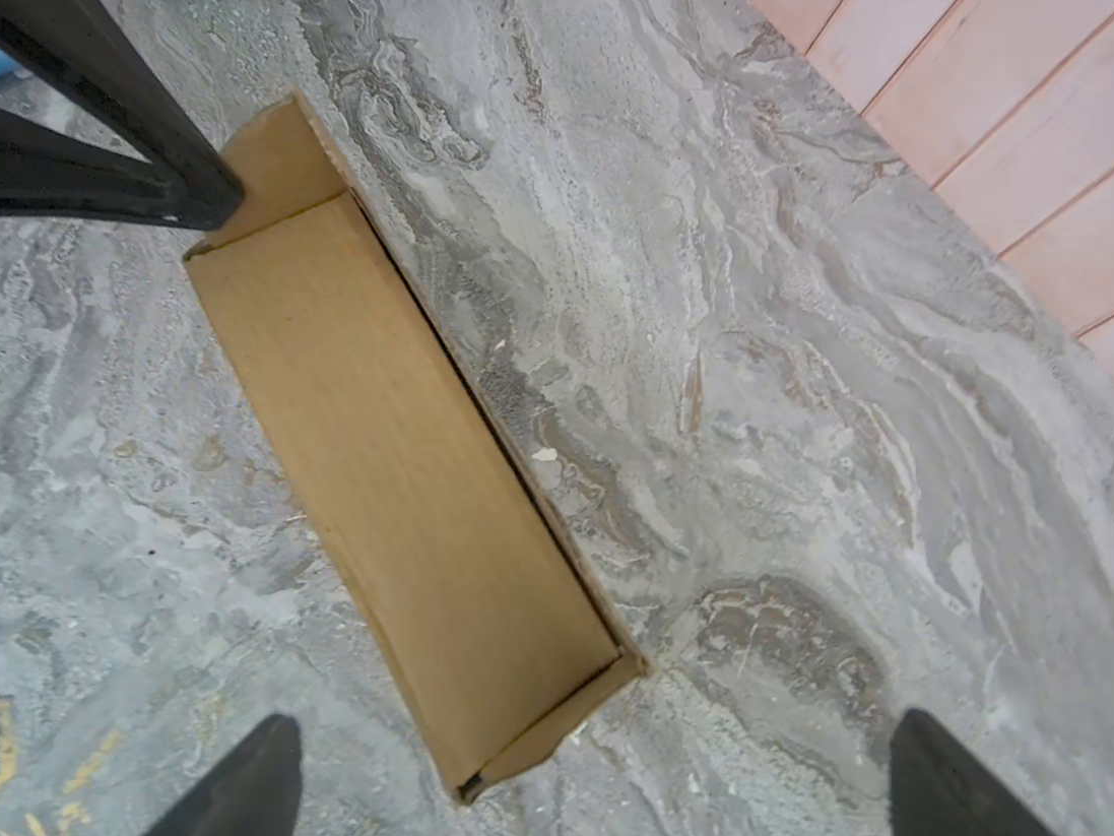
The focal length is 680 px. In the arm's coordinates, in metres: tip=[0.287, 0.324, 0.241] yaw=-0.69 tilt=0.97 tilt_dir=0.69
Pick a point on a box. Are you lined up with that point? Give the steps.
Box: at (501, 634)
Where the gripper would land, going straight down: (499, 747)
Gap right in the image ≈ -0.001 m
Gap up in the image ≈ 0.024 m
Image right, in the arm's axes = (cos(yaw), sin(yaw)) = (cos(-0.69), sin(-0.69)) = (0.771, -0.637)
Image up, in the arm's axes = (-sin(yaw), cos(yaw)) = (0.637, 0.771)
Move = gap right × image right + gap up × image up = -0.001 × (0.771, -0.637) + 0.024 × (0.637, 0.771) = (0.015, 0.019) m
New position = tip + move = (0.287, 0.324) + (0.015, 0.019) = (0.302, 0.343) m
Distance to move = √(0.015² + 0.019²) = 0.024 m
Lined up (within 0.02 m)? 0.024 ≥ 0.02, so no
